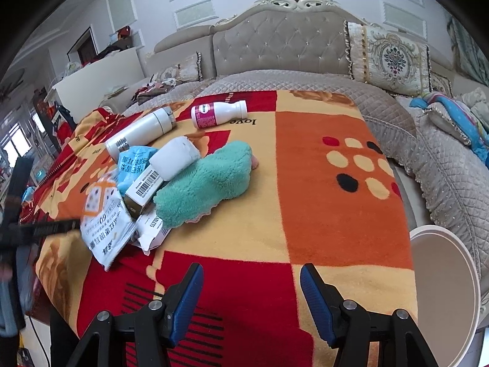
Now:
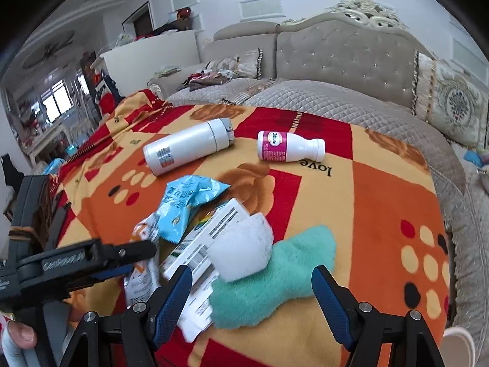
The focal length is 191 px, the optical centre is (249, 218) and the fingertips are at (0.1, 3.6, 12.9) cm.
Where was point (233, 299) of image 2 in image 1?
[170, 192]
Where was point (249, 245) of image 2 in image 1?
[176, 148]
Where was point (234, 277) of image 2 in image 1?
[169, 175]
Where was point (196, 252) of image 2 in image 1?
[148, 176]
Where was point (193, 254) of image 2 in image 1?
[144, 180]
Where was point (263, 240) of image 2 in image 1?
[187, 145]
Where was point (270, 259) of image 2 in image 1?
[196, 161]
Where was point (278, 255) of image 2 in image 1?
[202, 160]
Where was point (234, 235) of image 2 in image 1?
[166, 147]
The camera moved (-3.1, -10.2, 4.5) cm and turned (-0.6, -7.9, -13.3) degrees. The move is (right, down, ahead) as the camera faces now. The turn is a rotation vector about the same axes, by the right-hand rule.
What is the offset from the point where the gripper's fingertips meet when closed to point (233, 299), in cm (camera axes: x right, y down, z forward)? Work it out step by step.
Match in image 1: (170, 192)
Lens distortion: small
Corrected for the turn = (170, 192) rotated by (0.6, 7.9, 13.3) degrees = (207, 177)
Parallax in y = 177 - 299 = -122 px
Pixels from centre = 177 - 218 = -41 px
Depth = (focal length * move down - pixels from centre * move ahead) / parallax = (191 * (-10.2) - (-41) * 4.5) / (-122) = (-1948.2 - (-184.5)) / (-122) = -1763.7 / (-122) = 14.5 cm
Right of the camera ~ -1.2 cm
Down from the camera ~ 6.5 cm
Offset = (right, down, depth) - fingertips = (-1.2, 6.5, 14.5) - (0.1, 3.6, 12.9) = (-1.3, 2.9, 1.6) cm
Between the fingers? no
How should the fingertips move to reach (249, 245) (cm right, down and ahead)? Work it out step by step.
Match in image 1: (176, 148)
Lens distortion: too large to triangulate
Estimated depth ~ 13.1 cm
Right of the camera = (x - centre x) * depth / focal length = (249 - 249) * 13.1 / 191 = 0.0 cm
Down from the camera = (y - centre y) * depth / focal length = (245 - 218) * 13.1 / 191 = 1.9 cm
Offset = (right, down, depth) - fingertips = (0.0, 1.9, 13.1) - (0.1, 3.6, 12.9) = (-0.1, -1.7, 0.2) cm
Between the fingers? maybe
